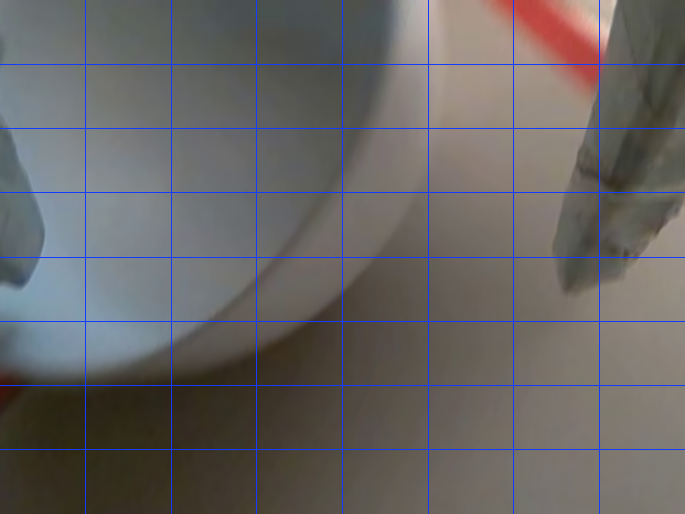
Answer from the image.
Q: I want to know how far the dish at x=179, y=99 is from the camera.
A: Roughly 16.8 cm
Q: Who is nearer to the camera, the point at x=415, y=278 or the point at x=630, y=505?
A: The point at x=630, y=505
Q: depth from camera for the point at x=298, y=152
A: Roughly 15.7 cm
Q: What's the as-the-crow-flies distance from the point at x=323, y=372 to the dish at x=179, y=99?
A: Roughly 7.2 cm
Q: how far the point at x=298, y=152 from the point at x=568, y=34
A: Roughly 6.4 cm
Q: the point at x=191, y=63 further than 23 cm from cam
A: Nope
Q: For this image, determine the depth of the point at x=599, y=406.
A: Roughly 13.3 cm
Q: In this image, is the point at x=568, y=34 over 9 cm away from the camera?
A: Yep
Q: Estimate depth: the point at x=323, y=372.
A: Roughly 16.3 cm
